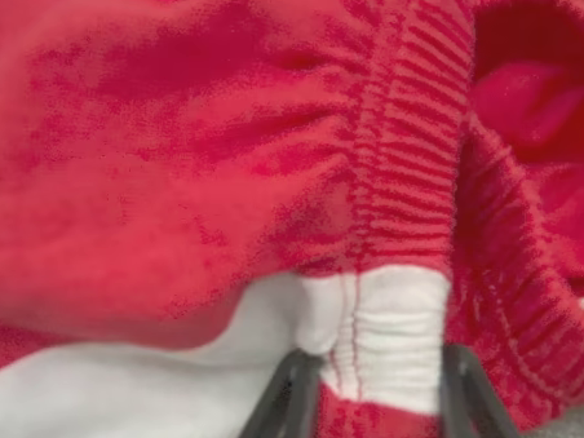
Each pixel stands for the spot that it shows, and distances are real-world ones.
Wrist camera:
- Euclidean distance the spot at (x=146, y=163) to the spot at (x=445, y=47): 4.9 cm.
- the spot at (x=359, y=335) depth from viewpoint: 9.2 cm.
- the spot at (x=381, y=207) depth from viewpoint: 9.3 cm.
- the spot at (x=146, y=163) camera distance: 10.3 cm.
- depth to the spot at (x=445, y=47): 10.0 cm.
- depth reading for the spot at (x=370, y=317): 9.2 cm.
